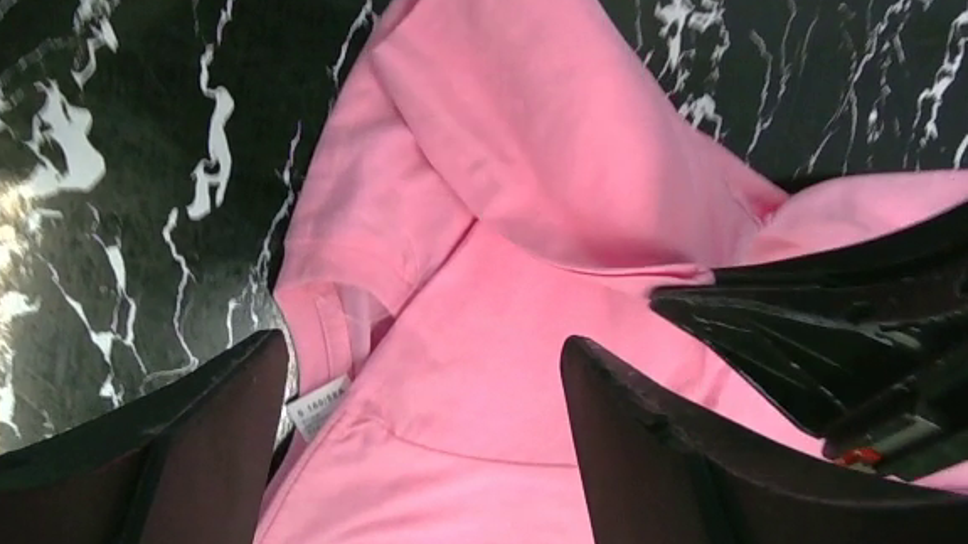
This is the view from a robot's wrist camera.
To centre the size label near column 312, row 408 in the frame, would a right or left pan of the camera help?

Left.

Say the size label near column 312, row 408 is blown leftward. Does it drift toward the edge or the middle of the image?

The edge.

